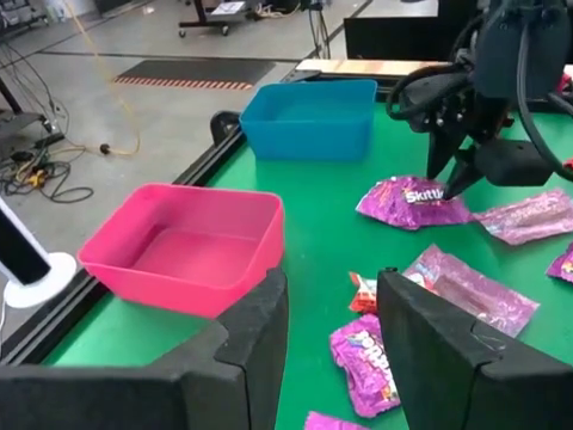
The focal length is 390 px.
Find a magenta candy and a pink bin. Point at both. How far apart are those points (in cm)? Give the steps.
Magenta candy: at (405, 202), depth: about 44.7 cm
Pink bin: at (184, 249), depth: about 45.7 cm
Difference across the image: about 26.4 cm
Depth difference = 45.7 - 44.7 = 1.0 cm
Total distance = sqrt(difference across the image^2 + depth difference^2) = sqrt(26.4^2 + 1.0^2) = 26.4 cm
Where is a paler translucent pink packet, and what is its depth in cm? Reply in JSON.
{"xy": [548, 214], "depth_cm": 40.6}
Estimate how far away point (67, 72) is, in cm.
380.9
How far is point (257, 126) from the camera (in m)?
0.533
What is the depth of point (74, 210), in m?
2.057
